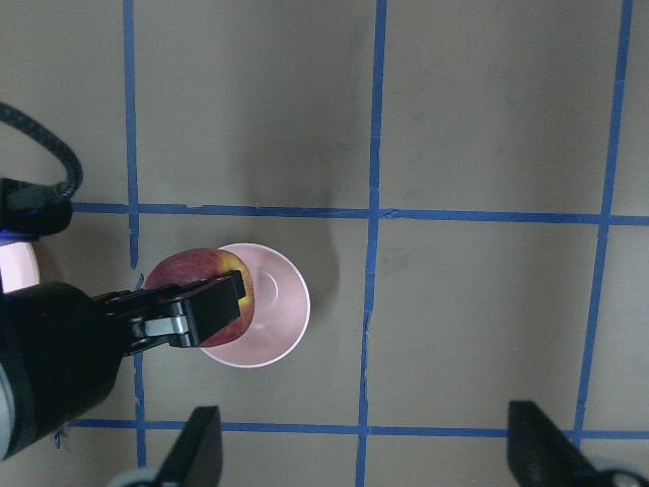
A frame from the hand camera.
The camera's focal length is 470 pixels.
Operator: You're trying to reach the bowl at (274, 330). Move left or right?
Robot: For the bowl at (274, 330), it's left.
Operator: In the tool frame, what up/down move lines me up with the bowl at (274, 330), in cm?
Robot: Move 7 cm down.
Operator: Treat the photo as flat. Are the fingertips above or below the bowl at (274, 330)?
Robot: The fingertips appear below the bowl at (274, 330) in the photo.
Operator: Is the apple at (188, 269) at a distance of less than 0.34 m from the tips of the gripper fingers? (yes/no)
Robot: Yes
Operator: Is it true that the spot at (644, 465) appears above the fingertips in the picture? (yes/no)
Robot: No.
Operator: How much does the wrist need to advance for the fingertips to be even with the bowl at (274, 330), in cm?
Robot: About 33 cm, forward only.
